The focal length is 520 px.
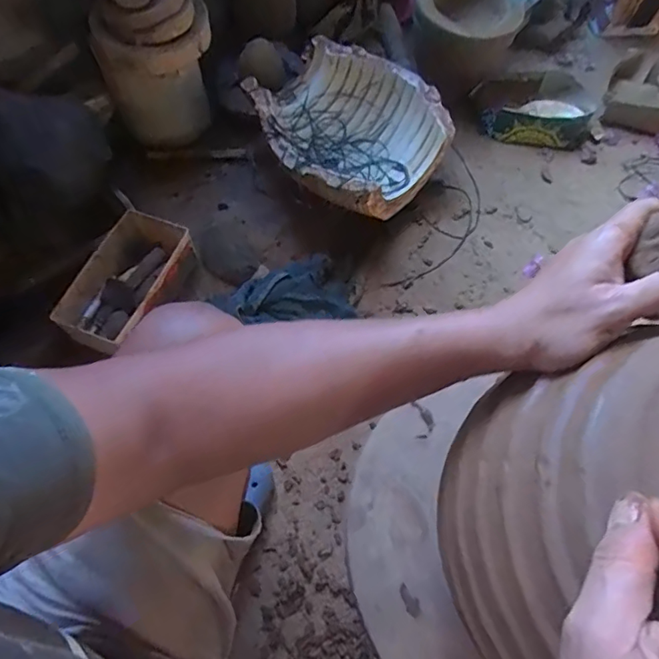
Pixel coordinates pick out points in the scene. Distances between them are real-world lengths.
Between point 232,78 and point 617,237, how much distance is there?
0.965m

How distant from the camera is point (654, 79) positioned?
1158 mm

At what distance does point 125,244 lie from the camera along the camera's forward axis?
881mm

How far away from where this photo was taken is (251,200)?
101.1cm

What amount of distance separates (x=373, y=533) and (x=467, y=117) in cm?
99.3

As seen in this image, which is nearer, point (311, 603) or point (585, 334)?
point (585, 334)

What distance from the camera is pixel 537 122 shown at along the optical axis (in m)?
1.081

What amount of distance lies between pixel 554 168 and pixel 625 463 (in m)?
0.988

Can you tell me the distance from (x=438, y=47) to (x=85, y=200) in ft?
2.535

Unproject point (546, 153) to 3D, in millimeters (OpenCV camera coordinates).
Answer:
(461, -373, 1104)

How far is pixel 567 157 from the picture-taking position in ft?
3.621

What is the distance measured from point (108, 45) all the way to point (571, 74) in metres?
0.989

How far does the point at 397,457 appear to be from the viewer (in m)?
0.568

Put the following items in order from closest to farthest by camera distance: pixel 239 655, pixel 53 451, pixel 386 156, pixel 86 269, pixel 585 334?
pixel 53 451 < pixel 585 334 < pixel 239 655 < pixel 86 269 < pixel 386 156

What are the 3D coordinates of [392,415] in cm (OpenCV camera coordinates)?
(7.2, 9.8, 59.3)

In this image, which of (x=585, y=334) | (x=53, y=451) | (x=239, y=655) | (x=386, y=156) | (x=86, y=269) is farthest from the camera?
(x=386, y=156)

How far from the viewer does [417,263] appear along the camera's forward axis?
3.218 ft

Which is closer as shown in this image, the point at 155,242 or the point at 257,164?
the point at 155,242

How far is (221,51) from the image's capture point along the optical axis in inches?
45.64

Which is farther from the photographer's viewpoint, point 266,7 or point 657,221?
point 266,7

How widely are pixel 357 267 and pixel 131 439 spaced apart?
0.734 m

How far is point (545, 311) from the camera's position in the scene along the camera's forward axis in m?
0.327

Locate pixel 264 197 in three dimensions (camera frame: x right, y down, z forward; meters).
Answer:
(-0.126, -0.257, 1.009)
